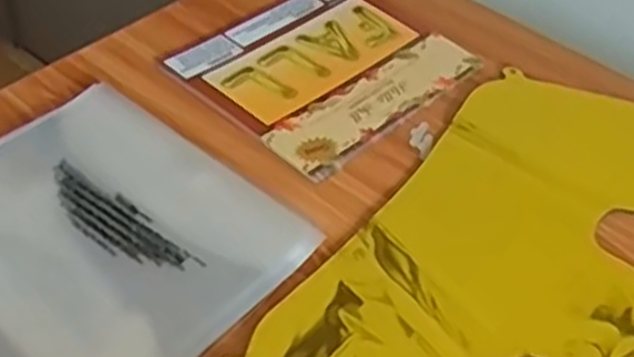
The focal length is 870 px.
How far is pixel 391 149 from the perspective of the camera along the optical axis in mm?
600

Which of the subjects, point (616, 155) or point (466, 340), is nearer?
point (466, 340)

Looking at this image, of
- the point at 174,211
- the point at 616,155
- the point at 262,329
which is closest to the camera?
the point at 262,329

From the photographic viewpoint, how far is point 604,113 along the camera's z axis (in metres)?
0.632

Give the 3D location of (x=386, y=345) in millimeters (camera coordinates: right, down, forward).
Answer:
(39, 93, 487)

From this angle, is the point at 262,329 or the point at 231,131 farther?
the point at 231,131

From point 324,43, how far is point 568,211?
232mm

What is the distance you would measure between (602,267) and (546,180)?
3.06 inches

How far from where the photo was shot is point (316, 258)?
1.728ft

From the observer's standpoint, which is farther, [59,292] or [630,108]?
[630,108]

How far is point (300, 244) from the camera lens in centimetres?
53.0

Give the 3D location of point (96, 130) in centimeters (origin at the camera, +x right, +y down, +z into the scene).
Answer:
(-14.6, -3.2, 57.7)

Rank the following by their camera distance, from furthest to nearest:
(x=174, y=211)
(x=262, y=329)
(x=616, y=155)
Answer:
(x=616, y=155), (x=174, y=211), (x=262, y=329)

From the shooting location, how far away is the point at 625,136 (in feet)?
2.012

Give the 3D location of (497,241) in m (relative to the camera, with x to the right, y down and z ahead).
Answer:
(0.113, 0.039, 0.543)

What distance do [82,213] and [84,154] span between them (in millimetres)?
47

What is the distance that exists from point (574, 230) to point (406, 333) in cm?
14.1

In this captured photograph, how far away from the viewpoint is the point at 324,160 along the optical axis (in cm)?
58.5

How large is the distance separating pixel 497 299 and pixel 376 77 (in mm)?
210

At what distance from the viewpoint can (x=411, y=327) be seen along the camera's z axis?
0.498 metres

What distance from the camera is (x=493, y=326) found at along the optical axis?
50.3cm

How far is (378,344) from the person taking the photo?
48.7 cm

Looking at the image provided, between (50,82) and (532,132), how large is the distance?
34.7 centimetres
